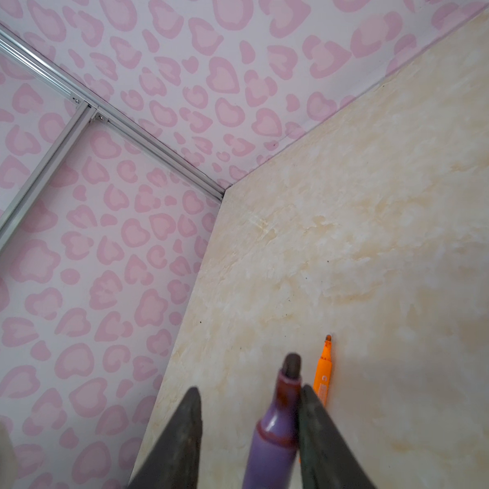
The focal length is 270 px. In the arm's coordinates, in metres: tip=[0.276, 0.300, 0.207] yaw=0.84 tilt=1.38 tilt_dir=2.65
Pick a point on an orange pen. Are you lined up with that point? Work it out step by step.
Orange pen: at (323, 382)
Going straight down, the gripper lands at: (473, 470)
Offset right in the picture ~ -0.096 m
Offset up in the picture ~ 0.080 m
Picture right, in the arm's axes = (cos(yaw), sin(yaw)) = (cos(0.84), sin(0.84)) = (0.667, 0.745)
Picture up, in the arm's axes = (-sin(yaw), cos(yaw)) = (-0.745, 0.667)
Move = offset right * picture right + offset up * picture up = -0.096 * (0.667, 0.745) + 0.080 * (-0.745, 0.667) = (-0.124, -0.018) m
Goal = tip + move = (0.276, 0.300) + (-0.124, -0.018) = (0.152, 0.282) m
Length of the move = sqrt((-0.124)**2 + (-0.018)**2) = 0.125 m
Lined up (within 0.02 m)? 0.125 >= 0.02, so no
